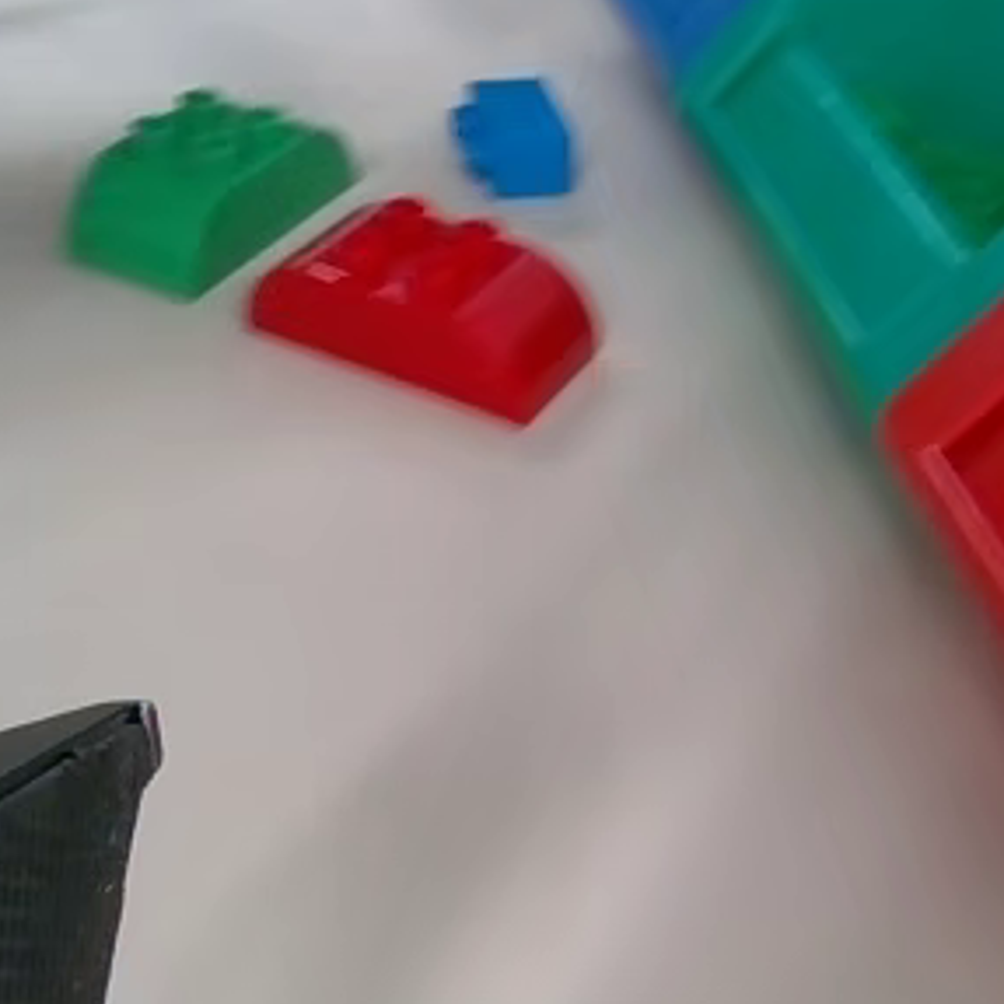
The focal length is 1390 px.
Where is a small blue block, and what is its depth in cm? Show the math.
Position in the image: (508, 131)
Edge pixels: (460, 143), (569, 135)
Size in pixels = √((569 − 460)² + (143 − 135)²) = 109 px
Actual size ≈ 2.6 cm
Depth = focal length × actual size / size in pixels = 1390 × 2.6 / 109 = 33.2 cm
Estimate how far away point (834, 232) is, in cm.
25.0
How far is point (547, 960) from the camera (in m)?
0.18
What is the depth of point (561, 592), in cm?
22.9
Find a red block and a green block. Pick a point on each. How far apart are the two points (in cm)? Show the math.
Red block: at (439, 306), depth ≈ 25.5 cm
Green block: at (208, 183), depth ≈ 28.3 cm
Offset in the image plane ≈ 5.9 cm
Depth offset = 28.3 − 25.5 = 2.8 cm
Distance = √(offset in the image plane² + depth offset²) = √(5.9² + 2.8²) = 6.5 cm
